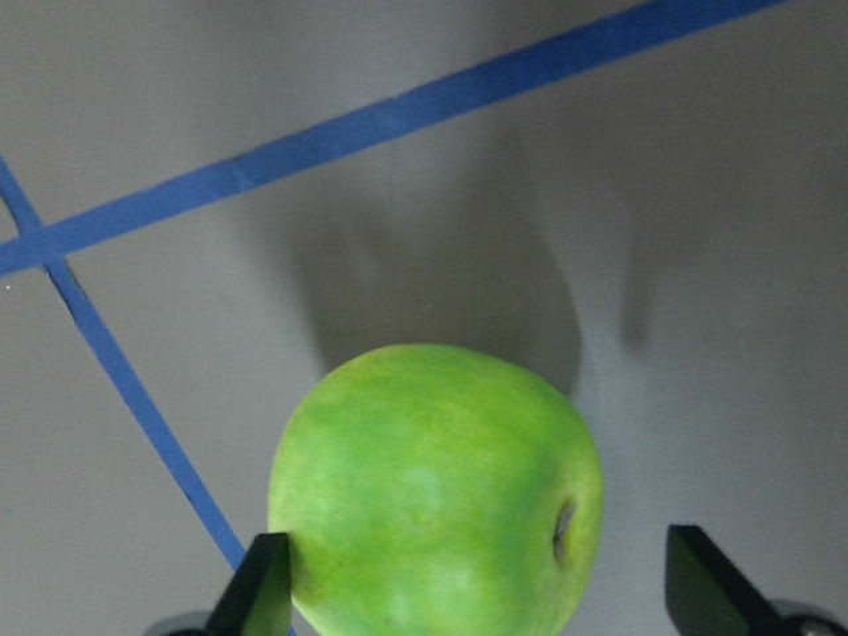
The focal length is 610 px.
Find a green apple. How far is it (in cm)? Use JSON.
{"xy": [437, 489], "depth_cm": 13.4}
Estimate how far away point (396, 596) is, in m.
0.133
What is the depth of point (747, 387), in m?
0.181
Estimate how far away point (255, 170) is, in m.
0.167
